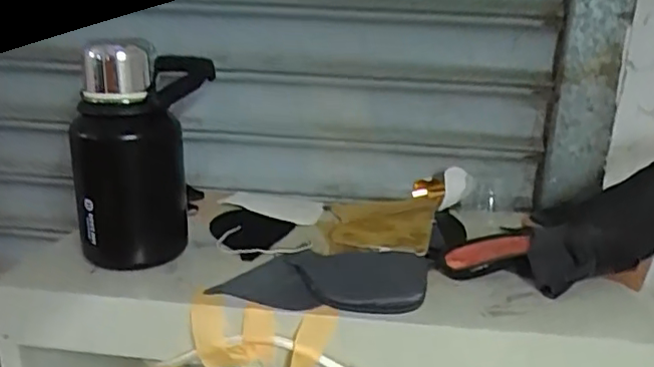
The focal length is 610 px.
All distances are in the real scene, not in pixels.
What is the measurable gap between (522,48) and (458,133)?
0.127m

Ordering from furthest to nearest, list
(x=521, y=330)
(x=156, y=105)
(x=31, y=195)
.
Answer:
(x=31, y=195), (x=156, y=105), (x=521, y=330)

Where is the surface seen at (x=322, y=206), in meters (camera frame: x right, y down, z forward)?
(-0.006, 0.028, 0.755)

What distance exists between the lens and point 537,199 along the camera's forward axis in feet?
2.521

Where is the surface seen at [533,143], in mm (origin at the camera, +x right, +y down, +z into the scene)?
(250, -48, 743)

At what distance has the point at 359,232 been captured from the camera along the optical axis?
67.8 centimetres

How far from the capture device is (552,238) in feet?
1.896

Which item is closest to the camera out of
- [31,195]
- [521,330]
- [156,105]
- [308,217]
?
[521,330]

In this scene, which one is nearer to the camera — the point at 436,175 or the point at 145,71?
the point at 145,71

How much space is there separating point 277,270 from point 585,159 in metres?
0.409

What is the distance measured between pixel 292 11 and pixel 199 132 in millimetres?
202

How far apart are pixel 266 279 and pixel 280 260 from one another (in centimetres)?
5.0

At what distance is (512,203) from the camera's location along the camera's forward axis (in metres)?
0.778

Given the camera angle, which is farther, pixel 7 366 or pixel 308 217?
pixel 308 217

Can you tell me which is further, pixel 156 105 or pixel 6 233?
pixel 6 233

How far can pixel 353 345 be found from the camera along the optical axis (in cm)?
50.1

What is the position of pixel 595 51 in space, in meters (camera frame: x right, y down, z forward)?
(0.305, -0.150, 0.696)

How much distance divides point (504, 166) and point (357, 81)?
0.682 ft

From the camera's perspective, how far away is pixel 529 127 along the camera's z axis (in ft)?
2.483

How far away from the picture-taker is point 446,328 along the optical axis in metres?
0.486

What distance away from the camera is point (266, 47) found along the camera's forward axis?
72.0 cm

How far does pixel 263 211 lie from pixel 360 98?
18.6 centimetres

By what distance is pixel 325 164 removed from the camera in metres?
0.791
